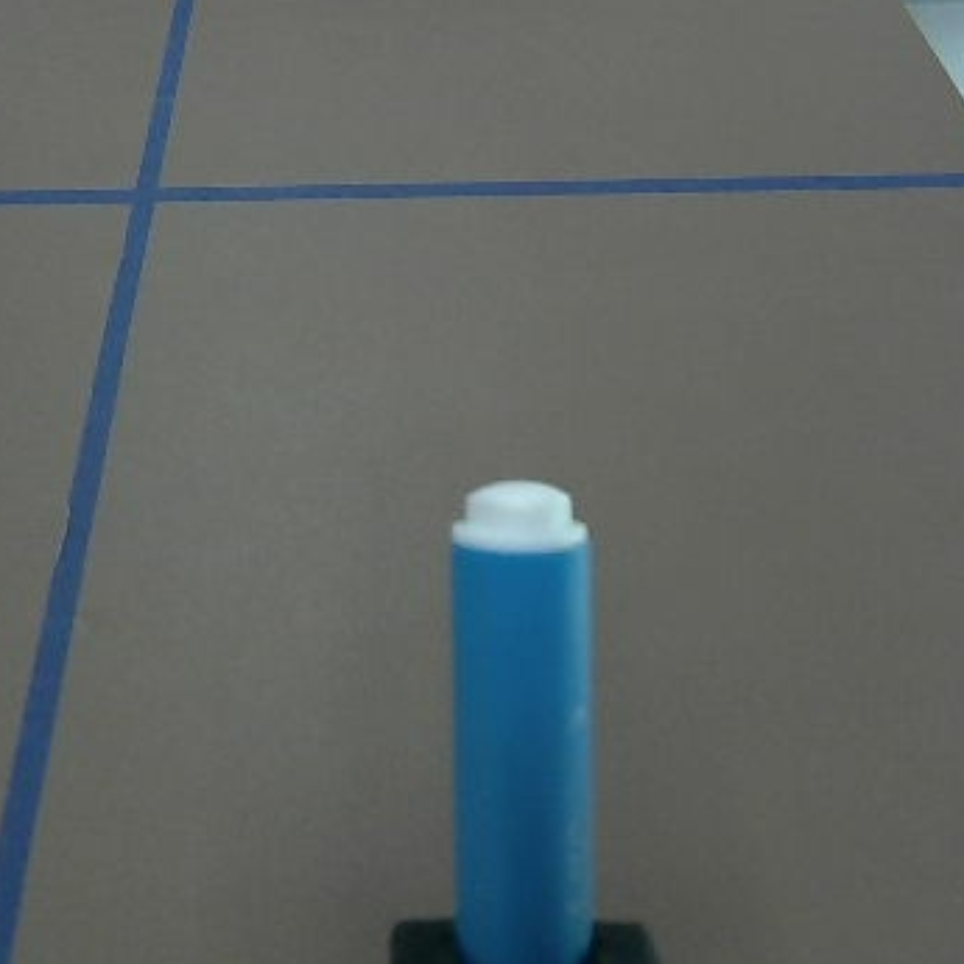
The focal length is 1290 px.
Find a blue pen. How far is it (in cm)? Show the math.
Location: (523, 621)
Edges: (457, 725), (591, 724)
Apparent size = sqrt((591 - 457)^2 + (725 - 724)^2) = 134 px
Actual size ≈ 1.8 cm
Depth = focal length * actual size / apparent size = 1290 * 1.8 / 134 = 17.3 cm
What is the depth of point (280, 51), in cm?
68.7
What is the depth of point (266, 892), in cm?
35.8
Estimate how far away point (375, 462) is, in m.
0.475
